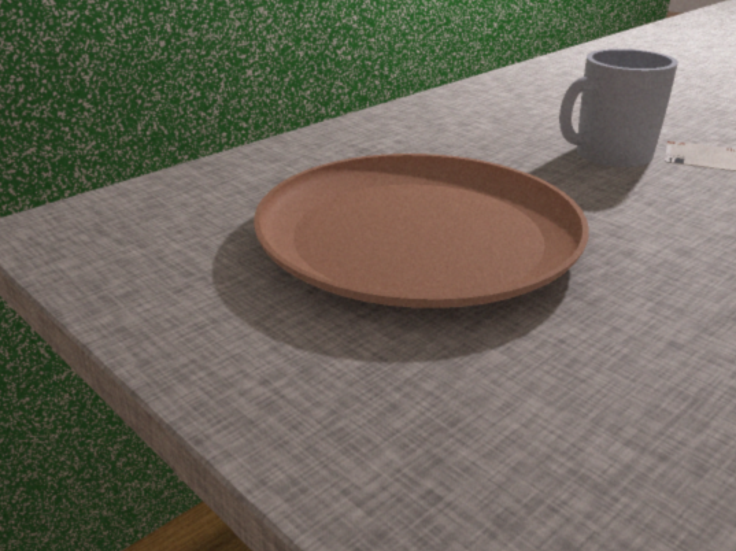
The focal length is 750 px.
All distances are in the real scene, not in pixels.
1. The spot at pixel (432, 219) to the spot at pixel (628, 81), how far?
20.6 cm
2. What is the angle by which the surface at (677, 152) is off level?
0 degrees
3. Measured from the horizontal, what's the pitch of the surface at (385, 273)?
0 degrees
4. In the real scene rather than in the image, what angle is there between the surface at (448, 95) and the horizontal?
0 degrees
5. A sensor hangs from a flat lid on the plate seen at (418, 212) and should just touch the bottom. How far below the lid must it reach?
1.6 cm
